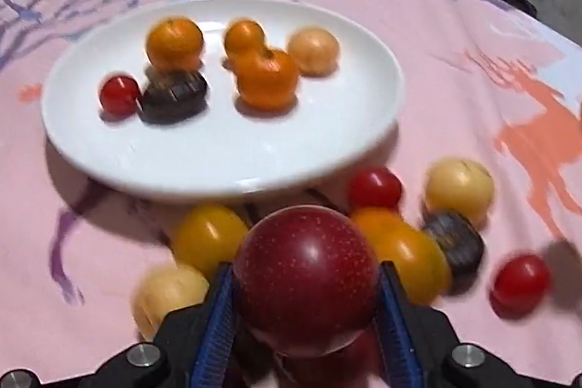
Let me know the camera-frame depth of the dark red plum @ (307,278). Roughly 9.6 cm from the viewpoint.
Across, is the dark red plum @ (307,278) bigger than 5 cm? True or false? false
